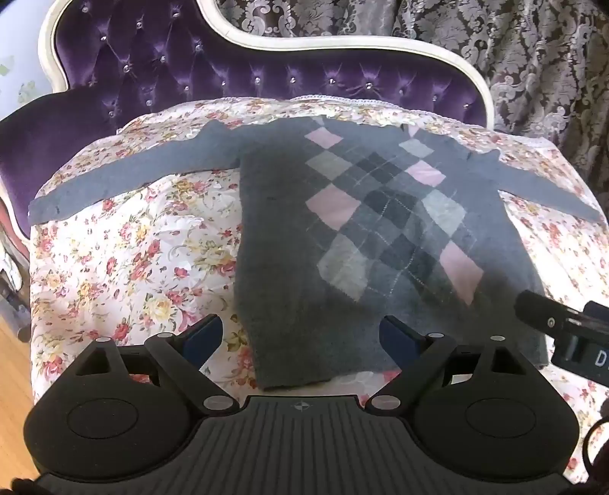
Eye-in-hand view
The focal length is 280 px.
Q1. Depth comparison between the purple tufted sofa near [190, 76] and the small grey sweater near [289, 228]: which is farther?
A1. purple tufted sofa

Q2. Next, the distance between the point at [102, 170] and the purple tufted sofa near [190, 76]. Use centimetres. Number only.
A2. 36.7

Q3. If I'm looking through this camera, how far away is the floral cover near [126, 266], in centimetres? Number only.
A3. 28.9

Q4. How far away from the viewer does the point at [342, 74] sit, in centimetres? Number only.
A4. 58.1

